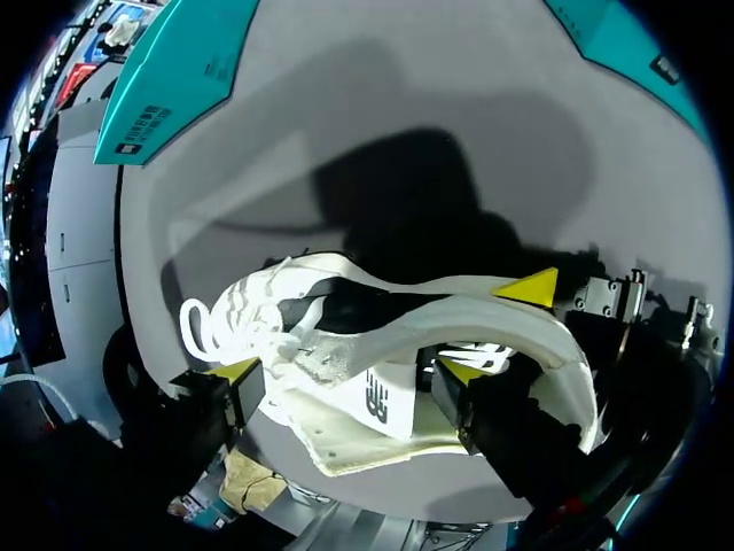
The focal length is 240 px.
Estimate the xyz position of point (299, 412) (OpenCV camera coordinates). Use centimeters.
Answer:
(-3.1, 7.2, 11.0)

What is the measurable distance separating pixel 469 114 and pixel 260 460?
22.43 inches

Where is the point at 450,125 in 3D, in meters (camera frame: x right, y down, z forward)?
(0.068, -0.111, 0.148)

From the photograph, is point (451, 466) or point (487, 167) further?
point (451, 466)

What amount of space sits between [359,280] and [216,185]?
217 mm

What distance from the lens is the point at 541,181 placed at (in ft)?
0.425

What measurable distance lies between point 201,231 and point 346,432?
29.2 cm

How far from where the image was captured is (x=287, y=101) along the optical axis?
193 millimetres

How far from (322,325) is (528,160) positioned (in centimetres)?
17.9

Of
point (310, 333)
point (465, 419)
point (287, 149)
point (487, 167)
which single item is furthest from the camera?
point (287, 149)

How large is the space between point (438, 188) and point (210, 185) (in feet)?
0.865

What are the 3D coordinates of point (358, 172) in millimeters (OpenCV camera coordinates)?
(0, -81, 181)

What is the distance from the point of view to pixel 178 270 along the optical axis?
0.308 m

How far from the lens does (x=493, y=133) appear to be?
137mm

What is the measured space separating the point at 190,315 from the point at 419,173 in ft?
1.204

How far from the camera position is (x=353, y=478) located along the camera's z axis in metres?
0.245

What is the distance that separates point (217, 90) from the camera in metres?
0.199

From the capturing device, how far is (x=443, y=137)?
0.152 m

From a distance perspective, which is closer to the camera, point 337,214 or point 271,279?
point 271,279

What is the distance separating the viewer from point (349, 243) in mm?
193

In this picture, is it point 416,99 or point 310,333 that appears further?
point 416,99

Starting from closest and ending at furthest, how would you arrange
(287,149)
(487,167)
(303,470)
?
(487,167), (287,149), (303,470)

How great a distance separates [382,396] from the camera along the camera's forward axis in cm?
9.3
